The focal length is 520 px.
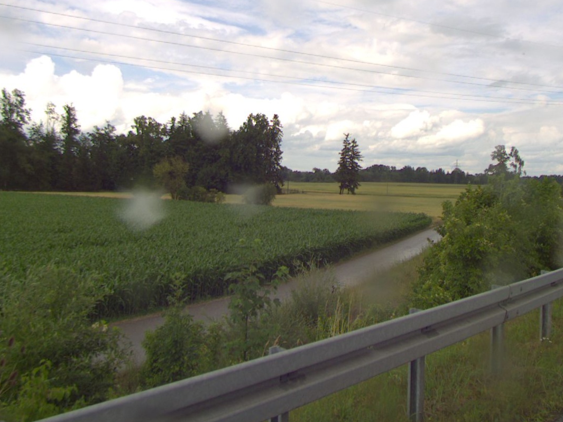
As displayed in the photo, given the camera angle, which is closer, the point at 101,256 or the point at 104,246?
the point at 101,256

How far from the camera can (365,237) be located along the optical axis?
4115 cm

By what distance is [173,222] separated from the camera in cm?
4969

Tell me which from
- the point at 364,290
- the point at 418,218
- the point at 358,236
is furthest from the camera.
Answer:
the point at 418,218

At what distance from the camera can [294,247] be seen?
106 ft

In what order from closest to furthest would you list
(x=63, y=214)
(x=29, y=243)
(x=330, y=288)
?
(x=330, y=288)
(x=29, y=243)
(x=63, y=214)

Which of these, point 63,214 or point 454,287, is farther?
point 63,214

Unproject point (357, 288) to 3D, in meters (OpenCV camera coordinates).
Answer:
(3.72, 3.64, 25.92)

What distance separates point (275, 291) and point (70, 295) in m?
10.1

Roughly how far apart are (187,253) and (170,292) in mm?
4003

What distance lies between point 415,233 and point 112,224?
3053cm

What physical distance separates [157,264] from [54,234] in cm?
1498

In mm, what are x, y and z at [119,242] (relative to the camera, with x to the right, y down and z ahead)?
(-11365, 2097, 36751)

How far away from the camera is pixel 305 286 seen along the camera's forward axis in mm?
20078

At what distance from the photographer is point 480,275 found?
430 inches

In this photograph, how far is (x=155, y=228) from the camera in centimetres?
4405

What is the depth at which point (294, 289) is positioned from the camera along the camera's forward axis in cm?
1982

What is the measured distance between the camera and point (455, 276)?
11.2m

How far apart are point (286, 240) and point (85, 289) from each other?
17856mm

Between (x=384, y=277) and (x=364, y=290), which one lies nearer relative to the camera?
(x=364, y=290)

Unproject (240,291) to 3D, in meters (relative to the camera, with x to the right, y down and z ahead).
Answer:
(-2.02, 3.84, 26.23)

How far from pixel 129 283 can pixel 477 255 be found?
1581 centimetres

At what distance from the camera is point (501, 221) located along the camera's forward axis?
35.7 ft
